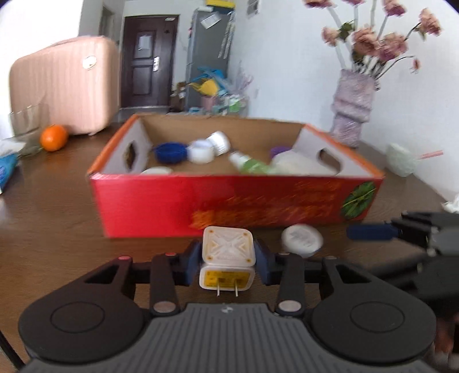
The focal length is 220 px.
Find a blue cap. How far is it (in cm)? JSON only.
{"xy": [169, 153], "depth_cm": 31.6}
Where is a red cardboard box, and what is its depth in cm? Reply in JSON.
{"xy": [196, 197], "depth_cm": 17.5}
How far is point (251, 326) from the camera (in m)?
0.050
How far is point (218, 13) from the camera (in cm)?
216.2
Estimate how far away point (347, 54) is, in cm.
72.9
